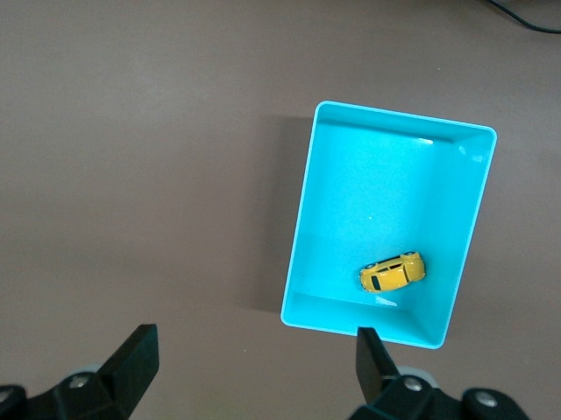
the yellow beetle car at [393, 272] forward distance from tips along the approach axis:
37 cm.
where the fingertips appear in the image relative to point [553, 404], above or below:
Above.
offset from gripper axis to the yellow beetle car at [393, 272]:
Right by 19 cm and down by 8 cm.
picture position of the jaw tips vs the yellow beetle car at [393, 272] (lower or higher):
Lower.
